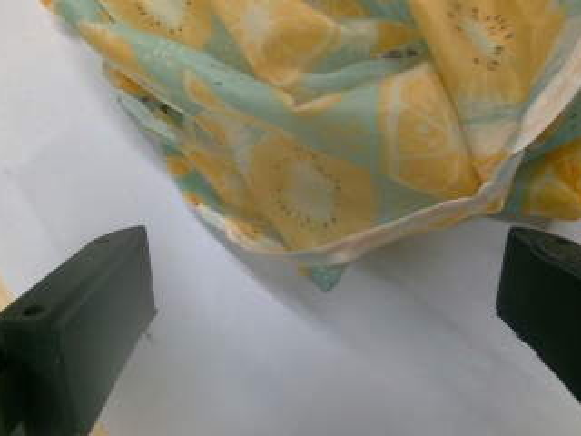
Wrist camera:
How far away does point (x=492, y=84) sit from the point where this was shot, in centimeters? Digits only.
10.1
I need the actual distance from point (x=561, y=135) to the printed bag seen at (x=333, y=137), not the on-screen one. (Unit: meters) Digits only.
0.078
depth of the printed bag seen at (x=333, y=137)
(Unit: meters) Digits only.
0.097
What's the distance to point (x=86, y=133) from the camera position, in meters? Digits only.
0.214
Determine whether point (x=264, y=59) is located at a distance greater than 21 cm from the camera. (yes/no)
no
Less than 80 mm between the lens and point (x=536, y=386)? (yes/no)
no
